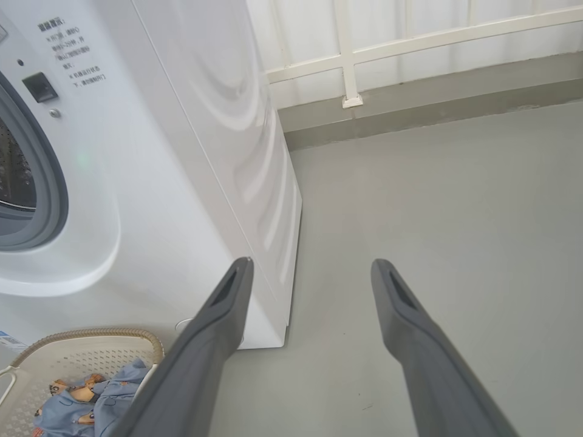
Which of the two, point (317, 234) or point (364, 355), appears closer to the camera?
point (364, 355)

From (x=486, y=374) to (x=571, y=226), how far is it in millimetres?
348

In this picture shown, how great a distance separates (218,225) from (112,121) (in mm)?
136

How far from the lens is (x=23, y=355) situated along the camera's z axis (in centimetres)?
46.7

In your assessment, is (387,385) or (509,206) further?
(509,206)

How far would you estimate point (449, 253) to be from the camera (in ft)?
1.843

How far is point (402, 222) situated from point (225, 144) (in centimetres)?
44.4

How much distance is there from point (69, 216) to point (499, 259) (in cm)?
65.3

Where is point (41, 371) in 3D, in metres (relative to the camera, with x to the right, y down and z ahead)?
(-0.405, 0.247, 0.484)

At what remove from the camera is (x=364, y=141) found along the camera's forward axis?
98.7cm

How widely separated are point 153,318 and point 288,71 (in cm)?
88.4

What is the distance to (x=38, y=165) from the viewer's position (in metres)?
0.301

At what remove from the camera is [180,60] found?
0.286 metres

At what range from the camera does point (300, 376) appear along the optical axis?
46.4cm

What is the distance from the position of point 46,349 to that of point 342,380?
0.471 metres

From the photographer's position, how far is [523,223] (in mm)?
567

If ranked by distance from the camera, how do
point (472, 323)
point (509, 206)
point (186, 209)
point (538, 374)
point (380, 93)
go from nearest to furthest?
point (186, 209)
point (538, 374)
point (472, 323)
point (509, 206)
point (380, 93)

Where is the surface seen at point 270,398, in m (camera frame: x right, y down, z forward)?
(-0.032, 0.269, 0.451)

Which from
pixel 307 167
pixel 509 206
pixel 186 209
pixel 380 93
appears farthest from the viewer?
pixel 380 93

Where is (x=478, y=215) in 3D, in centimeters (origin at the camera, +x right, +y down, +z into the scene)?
(38.9, -0.7, 61.3)

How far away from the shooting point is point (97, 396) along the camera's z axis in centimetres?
43.4

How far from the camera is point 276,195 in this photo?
55.8cm

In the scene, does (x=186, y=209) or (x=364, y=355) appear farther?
(x=364, y=355)
